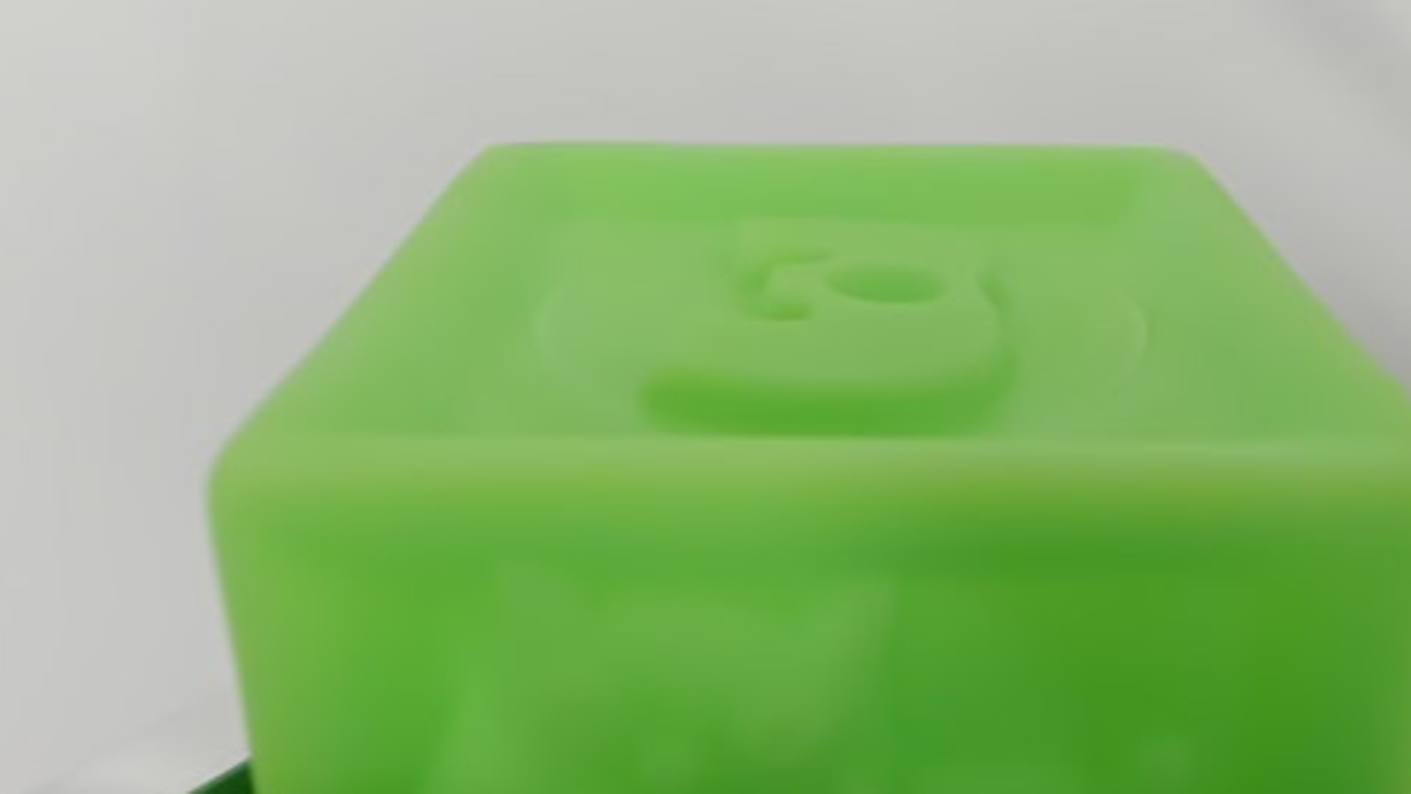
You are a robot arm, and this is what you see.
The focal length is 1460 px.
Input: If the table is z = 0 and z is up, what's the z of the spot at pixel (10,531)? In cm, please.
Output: Roughly 0.0 centimeters
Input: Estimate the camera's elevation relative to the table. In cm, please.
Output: Roughly 24.8 centimeters
